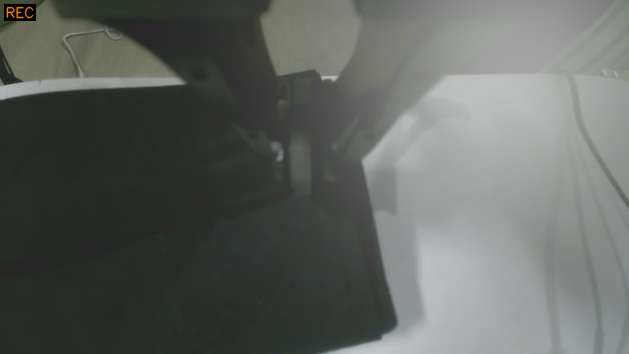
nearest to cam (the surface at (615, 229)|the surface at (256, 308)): The surface at (256, 308)
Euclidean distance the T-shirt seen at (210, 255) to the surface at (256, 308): 1.6 inches
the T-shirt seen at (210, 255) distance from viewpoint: 6.1 inches
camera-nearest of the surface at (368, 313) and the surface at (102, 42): The surface at (368, 313)
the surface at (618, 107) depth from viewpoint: 9.4 inches
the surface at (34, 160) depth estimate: 6.4 inches
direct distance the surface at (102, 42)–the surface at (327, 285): 52.3 inches
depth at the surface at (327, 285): 6.0 inches
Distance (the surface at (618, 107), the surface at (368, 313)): 11.9 inches
